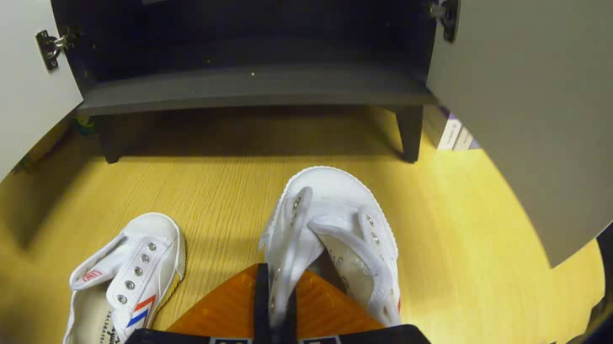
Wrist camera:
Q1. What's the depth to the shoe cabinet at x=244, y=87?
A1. 0.290 meters

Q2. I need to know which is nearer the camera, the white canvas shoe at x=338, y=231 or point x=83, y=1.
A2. the white canvas shoe at x=338, y=231

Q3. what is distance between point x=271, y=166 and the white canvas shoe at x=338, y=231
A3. 0.262 meters

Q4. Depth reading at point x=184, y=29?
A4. 0.467 meters

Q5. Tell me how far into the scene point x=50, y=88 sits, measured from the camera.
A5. 0.199 meters

